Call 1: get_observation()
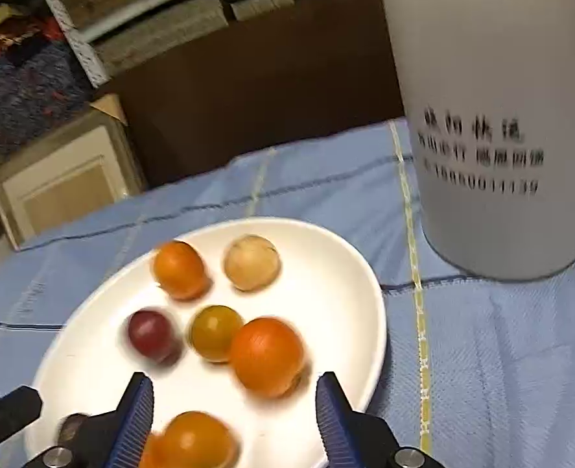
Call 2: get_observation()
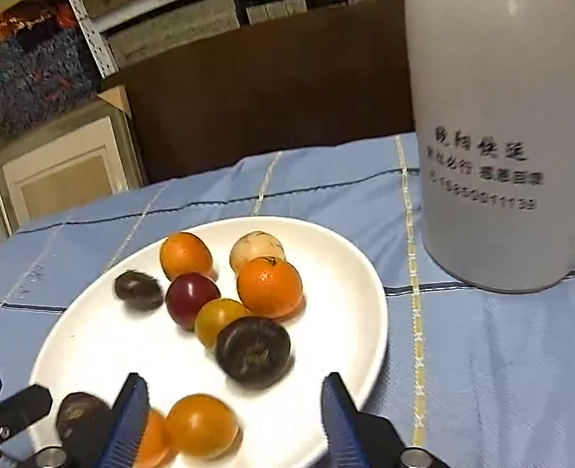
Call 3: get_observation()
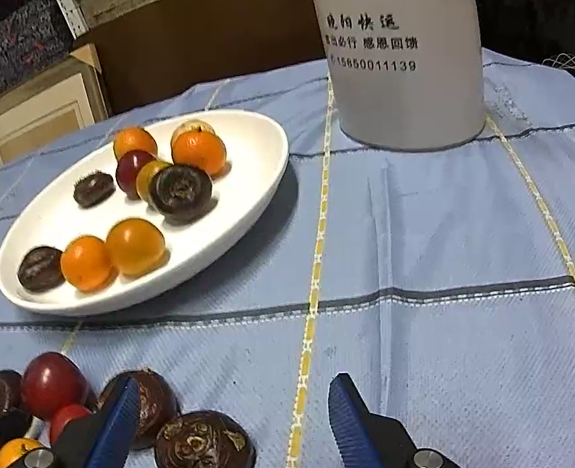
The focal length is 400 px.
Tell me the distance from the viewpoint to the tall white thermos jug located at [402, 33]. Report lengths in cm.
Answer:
about 25.3 cm
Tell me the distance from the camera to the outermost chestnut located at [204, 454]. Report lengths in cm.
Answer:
about 13.8 cm
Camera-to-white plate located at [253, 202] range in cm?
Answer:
about 23.2 cm
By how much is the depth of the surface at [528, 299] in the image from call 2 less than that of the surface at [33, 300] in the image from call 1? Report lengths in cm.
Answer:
17.7 cm
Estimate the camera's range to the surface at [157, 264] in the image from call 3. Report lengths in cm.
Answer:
about 25.5 cm
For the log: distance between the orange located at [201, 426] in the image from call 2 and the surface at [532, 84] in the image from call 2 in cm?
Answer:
about 25.7 cm
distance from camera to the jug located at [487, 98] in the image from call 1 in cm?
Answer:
about 18.3 cm
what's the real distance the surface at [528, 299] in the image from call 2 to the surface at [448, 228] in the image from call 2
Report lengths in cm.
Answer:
about 7.9 cm
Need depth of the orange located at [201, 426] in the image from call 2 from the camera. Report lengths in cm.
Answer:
about 18.3 cm
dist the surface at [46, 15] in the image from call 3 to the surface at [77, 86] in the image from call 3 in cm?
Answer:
about 33.1 cm
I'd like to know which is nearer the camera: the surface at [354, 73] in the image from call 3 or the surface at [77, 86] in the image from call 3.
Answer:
the surface at [354, 73] in the image from call 3
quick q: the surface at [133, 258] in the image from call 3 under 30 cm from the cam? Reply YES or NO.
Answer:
YES
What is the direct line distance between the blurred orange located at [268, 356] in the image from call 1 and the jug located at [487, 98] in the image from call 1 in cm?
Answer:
about 17.8 cm
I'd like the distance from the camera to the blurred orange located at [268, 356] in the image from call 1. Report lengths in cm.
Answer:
about 19.8 cm
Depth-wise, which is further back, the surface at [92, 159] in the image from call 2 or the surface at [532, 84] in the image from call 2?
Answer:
the surface at [92, 159] in the image from call 2
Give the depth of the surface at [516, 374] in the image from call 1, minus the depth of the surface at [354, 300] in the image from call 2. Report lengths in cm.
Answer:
-6.9 cm
